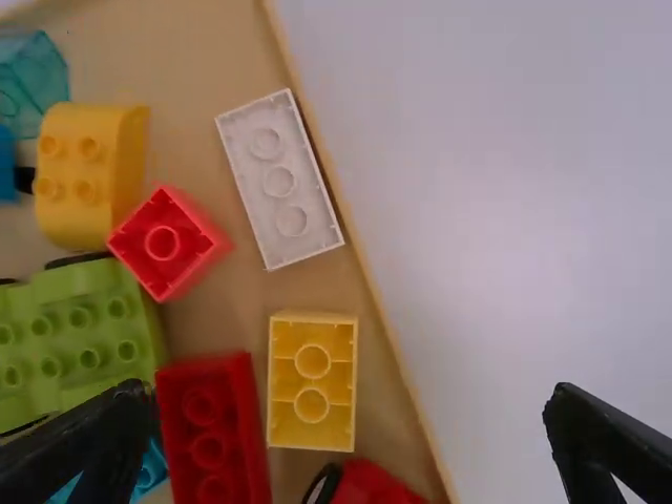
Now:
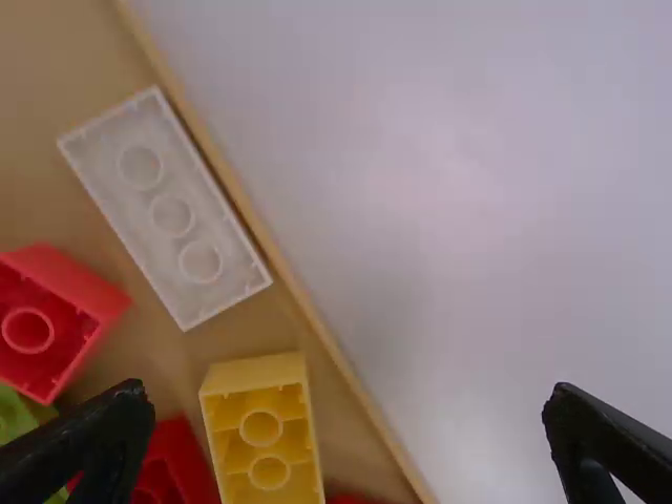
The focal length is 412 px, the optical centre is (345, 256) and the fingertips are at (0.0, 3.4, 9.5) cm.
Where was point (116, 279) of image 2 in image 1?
[228, 230]
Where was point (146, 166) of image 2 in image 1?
[270, 142]
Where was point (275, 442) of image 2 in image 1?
[322, 377]
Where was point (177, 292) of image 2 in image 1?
[270, 241]
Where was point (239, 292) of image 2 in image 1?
[317, 247]
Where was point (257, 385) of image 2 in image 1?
[317, 320]
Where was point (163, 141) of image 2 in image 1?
[285, 125]
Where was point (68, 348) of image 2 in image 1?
[185, 261]
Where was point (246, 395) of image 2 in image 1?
[306, 328]
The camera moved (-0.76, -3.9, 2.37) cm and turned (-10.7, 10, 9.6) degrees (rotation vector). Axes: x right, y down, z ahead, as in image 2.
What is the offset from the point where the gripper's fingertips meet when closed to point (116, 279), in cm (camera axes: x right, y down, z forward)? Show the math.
Same point in image 1: (228, 230)
Lens distortion: small
With the camera's turn undone = (228, 230) rotated by (10.7, -10, -9.6) degrees = (131, 175)
Parallax in y = 175 − 279 = -104 px
Pixels from centre = 175 − 256 = -81 px
Depth = (focal length × move down − pixels from centre × move ahead) / parallax = (412 × (-3.9) − (-81) × 2.37) / (-104) = (-1606.8 − (-191.97)) / (-104) = -1414.83 / (-104) = 13.6 cm
Right of the camera = (x − centre x) × depth / focal length = (116 − 345) × 13.6 / 412 = -7.6 cm
Down from the camera = (y − centre y) × depth / focal length = (279 − 256) × 13.6 / 412 = 0.8 cm
Offset = (right, down, depth) − fingertips = (-7.6, 0.8, 13.6) − (0.0, 3.4, 9.5) = (-7.6, -2.6, 4.1) cm
Between the fingers? no
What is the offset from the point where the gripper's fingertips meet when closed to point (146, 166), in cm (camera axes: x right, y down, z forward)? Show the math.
Same point in image 1: (270, 142)
Lens distortion: small
With the camera's turn undone = (270, 142) rotated by (10.7, -10, -9.6) degrees = (156, 68)
Parallax in y = 68 − 166 = -98 px
Pixels from centre = 68 − 256 = -188 px
Depth = (focal length × move down − pixels from centre × move ahead) / parallax = (412 × (-3.9) − (-188) × 2.37) / (-98) = (-1606.8 − (-445.56)) / (-98) = -1161.24 / (-98) = 11.8 cm
Right of the camera = (x − centre x) × depth / focal length = (146 − 345) × 11.8 / 412 = -5.7 cm
Down from the camera = (y − centre y) × depth / focal length = (166 − 256) × 11.8 / 412 = -2.6 cm
Offset = (right, down, depth) − fingertips = (-5.7, -2.6, 11.8) − (0.0, 3.4, 9.5) = (-5.7, -6.0, 2.3) cm
Between the fingers? no
